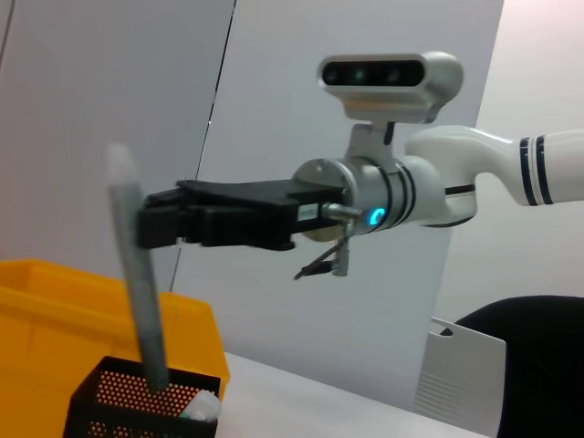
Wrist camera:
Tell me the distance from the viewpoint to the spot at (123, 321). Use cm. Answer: 38.8 cm
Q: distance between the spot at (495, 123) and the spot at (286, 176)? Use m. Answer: 1.392 m
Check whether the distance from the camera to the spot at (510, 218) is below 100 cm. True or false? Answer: false
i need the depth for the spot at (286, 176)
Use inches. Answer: 34.1 in
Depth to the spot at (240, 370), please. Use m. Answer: 0.743 m
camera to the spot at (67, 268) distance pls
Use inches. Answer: 21.3 in
